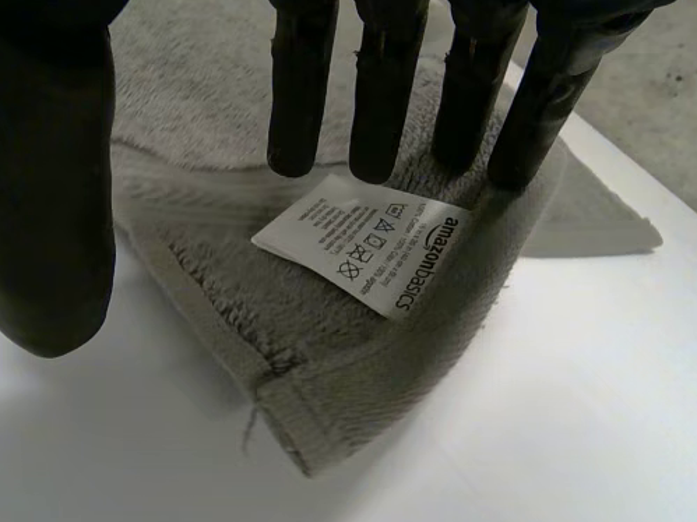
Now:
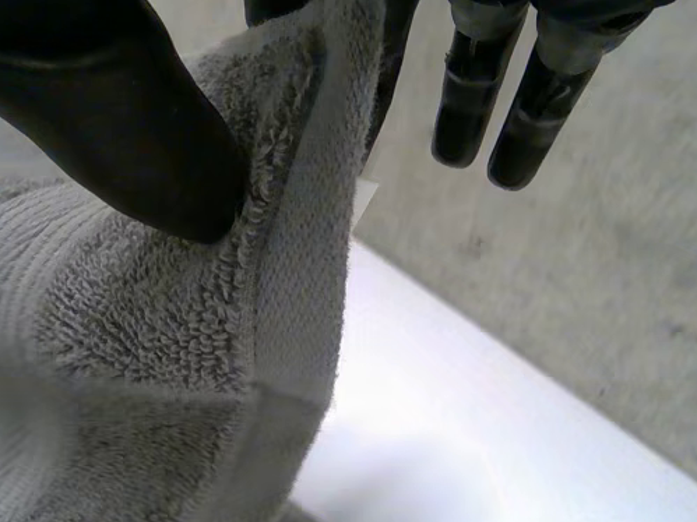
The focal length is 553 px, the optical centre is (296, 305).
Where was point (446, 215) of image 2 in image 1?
[642, 44]
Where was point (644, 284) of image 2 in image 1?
out of view
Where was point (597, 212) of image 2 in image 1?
out of view
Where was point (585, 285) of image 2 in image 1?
out of view
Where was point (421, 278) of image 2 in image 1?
[593, 118]
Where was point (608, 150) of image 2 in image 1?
out of view
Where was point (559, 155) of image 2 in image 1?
out of view
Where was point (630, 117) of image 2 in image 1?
out of view
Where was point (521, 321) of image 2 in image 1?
out of view
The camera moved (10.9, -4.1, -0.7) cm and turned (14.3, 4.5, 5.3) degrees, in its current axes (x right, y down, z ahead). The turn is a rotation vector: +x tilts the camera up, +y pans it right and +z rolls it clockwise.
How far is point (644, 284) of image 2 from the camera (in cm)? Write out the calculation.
In image 1: out of view, so can't triangulate
Estimated depth: about 51.1 cm
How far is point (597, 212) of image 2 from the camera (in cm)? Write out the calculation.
In image 1: out of view, so can't triangulate
Estimated depth: about 52.8 cm
